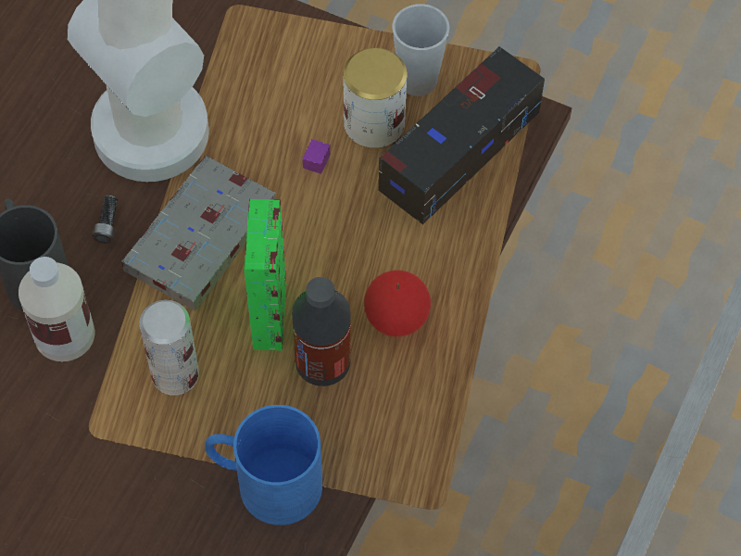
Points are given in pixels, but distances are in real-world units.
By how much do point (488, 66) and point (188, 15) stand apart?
0.40 meters

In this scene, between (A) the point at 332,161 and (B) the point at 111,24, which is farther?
(A) the point at 332,161

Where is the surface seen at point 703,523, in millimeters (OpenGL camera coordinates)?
(495, -365, -2592)

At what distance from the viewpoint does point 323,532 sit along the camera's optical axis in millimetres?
1863

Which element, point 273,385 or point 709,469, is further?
point 709,469

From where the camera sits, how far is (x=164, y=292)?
199.7 cm

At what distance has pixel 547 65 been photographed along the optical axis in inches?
117.88

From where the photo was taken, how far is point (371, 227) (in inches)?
80.56

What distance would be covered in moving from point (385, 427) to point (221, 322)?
8.93 inches

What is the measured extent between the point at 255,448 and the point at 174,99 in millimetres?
409

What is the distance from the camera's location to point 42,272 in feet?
6.04

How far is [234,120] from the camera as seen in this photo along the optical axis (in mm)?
2118

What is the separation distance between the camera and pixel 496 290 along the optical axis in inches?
109.44

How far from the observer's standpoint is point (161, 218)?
2.02 m

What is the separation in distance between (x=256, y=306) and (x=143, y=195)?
10.79 inches

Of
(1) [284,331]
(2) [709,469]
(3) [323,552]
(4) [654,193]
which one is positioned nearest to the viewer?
(3) [323,552]

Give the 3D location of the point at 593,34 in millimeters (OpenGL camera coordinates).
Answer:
(387, 423, -3026)
